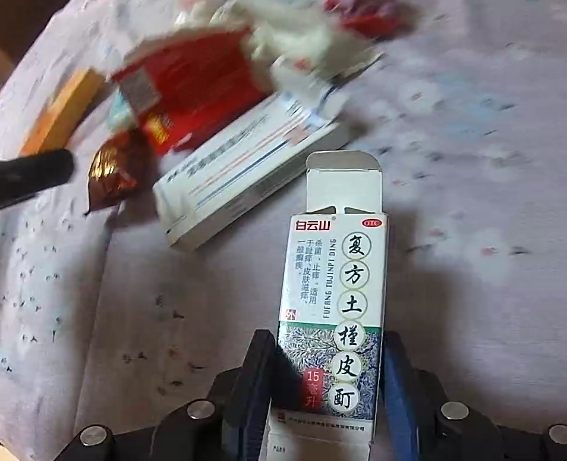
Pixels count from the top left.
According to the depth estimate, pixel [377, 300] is 4.2 inches from the camera.
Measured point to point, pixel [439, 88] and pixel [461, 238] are 3.8 inches apart.
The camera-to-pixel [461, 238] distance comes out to 6.2 inches.
